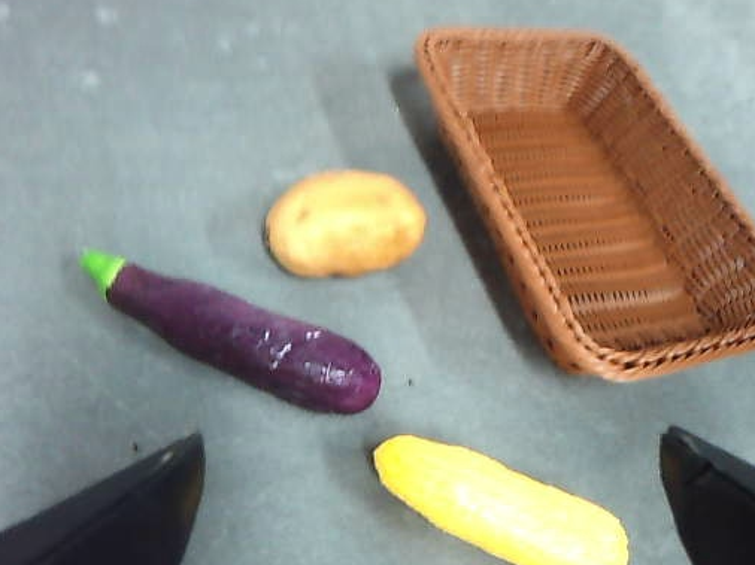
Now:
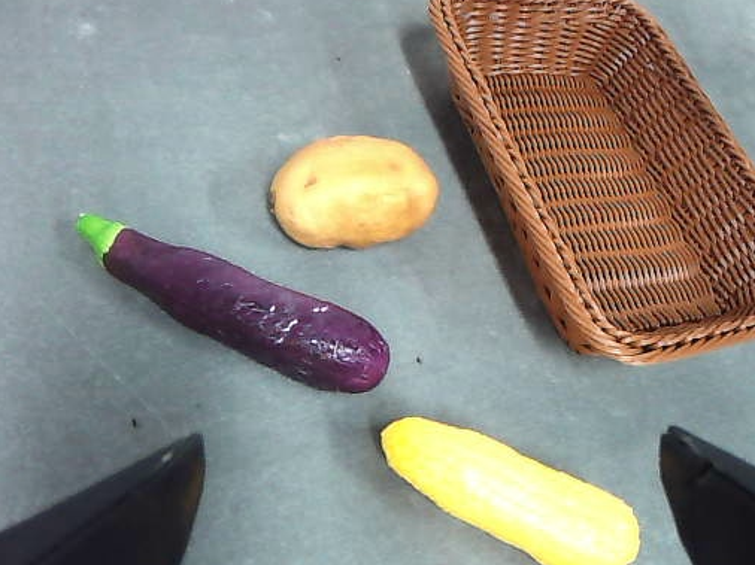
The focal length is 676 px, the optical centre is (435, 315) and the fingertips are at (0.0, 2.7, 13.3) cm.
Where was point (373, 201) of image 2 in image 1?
[363, 233]
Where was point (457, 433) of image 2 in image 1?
[447, 450]
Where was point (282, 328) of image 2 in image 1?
[277, 353]
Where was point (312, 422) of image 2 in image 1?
[307, 443]
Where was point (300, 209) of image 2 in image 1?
[293, 241]
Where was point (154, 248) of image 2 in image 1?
[154, 281]
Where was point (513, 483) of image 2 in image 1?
[503, 499]
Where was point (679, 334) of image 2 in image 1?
[661, 351]
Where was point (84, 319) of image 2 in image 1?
[87, 350]
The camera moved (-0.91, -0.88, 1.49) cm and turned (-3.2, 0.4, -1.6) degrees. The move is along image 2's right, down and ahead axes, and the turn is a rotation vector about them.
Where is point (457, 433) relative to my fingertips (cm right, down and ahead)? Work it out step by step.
Match in image 1: (447, 450)
Lens distortion: small
With the camera's turn undone = (447, 450) rotated by (3.2, -0.4, 1.6) degrees = (439, 411)
Shift in y = 411 − 433 = -22 px
Pixels from centre = 411 − 315 = 96 px
Depth = (focal length × move down − pixels from centre × move ahead) / shift = (676 × (-0.88) − 96 × 1.49) / (-22) = (-594.88 − 143.04) / (-22) = -737.92 / (-22) = 33.5 cm
Right of the camera = (x − centre x) × depth / focal length = (457 − 435) × 33.5 / 676 = 1.1 cm
Down from the camera = (y − centre y) × depth / focal length = (433 − 315) × 33.5 / 676 = 5.8 cm
Offset = (right, down, depth) − fingertips = (1.1, 5.8, 33.5) − (0.0, 2.7, 13.3) = (1.1, 3.1, 20.2) cm
Is that point where the fingertips would close? no
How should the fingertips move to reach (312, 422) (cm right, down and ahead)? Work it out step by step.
Match in image 1: (307, 443)
Lens distortion: small
With the camera's turn undone = (307, 443) rotated by (3.2, -0.4, 1.6) degrees = (300, 401)
Shift in y = 401 − 422 = -21 px
Pixels from centre = 401 − 315 = 86 px
Depth = (focal length × move down − pixels from centre × move ahead) / shift = (676 × (-0.88) − 86 × 1.49) / (-21) = (-594.88 − 128.14) / (-21) = -723.02 / (-21) = 34.4 cm
Right of the camera = (x − centre x) × depth / focal length = (312 − 435) × 34.4 / 676 = -6.3 cm
Down from the camera = (y − centre y) × depth / focal length = (422 − 315) × 34.4 / 676 = 5.4 cm
Offset = (right, down, depth) − fingertips = (-6.3, 5.4, 34.4) − (0.0, 2.7, 13.3) = (-6.3, 2.7, 21.1) cm
Is that point where the fingertips would close? no
